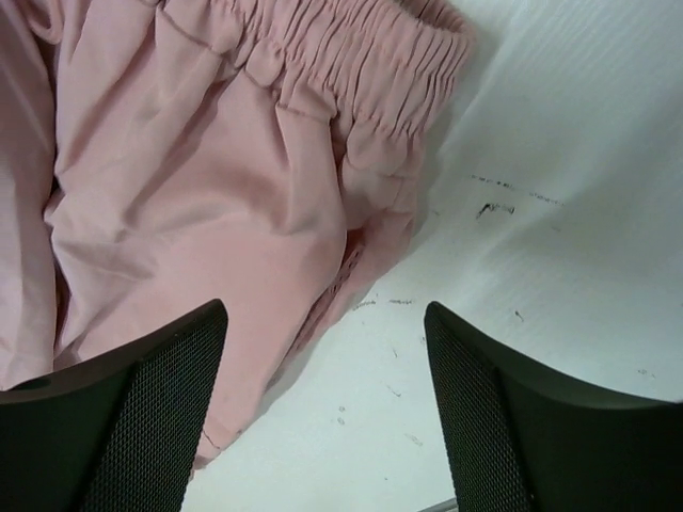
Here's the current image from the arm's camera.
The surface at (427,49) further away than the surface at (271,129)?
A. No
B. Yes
A
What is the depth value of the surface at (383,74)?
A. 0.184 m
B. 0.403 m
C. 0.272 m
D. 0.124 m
D
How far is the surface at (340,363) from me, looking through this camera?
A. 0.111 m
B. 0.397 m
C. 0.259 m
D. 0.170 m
C
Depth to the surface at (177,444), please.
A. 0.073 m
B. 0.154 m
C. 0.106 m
C
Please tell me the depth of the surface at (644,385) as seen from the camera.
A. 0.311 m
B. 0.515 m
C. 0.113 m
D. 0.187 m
D
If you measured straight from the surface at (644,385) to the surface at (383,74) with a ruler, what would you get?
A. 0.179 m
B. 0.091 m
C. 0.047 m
A
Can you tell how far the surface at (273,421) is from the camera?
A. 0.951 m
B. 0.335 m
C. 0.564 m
B
